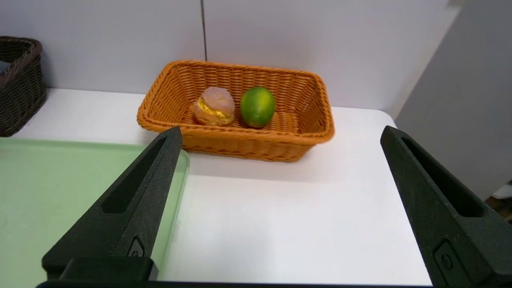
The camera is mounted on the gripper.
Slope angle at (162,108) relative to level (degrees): 75 degrees
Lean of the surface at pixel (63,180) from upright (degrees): 89 degrees
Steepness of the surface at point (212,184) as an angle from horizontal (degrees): 0 degrees
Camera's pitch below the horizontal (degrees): 44 degrees
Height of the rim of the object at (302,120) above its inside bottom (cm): 9 centimetres
